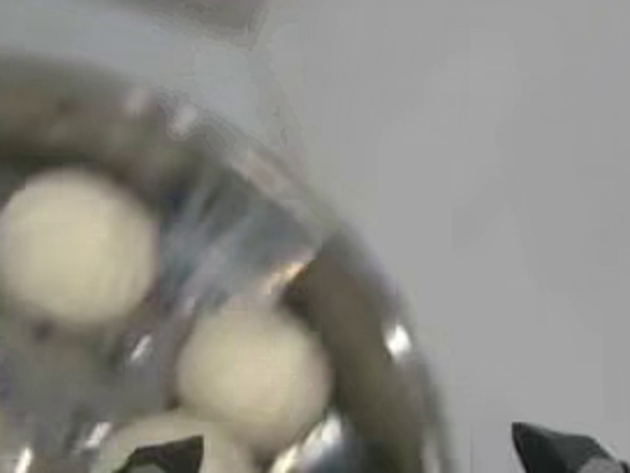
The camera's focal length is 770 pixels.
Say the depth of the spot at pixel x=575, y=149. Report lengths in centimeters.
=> 54.2 centimeters.
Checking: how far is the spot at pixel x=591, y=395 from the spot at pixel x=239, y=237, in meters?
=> 0.268 meters.
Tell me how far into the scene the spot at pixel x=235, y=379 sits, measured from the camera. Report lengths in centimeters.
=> 35.2 centimeters.
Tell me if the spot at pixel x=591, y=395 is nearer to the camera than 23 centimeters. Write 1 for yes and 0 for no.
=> 0
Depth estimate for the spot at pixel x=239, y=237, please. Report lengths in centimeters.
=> 41.0 centimeters.
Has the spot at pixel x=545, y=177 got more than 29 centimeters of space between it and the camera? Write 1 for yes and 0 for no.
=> 1
